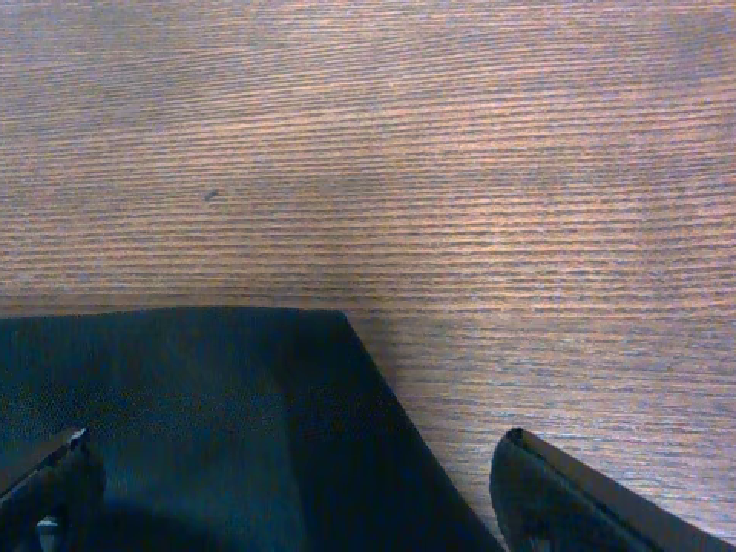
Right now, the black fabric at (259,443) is 3.8 cm from the gripper tips.
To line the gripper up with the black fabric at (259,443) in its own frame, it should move 0.9 cm to the left and 2.3 cm down.
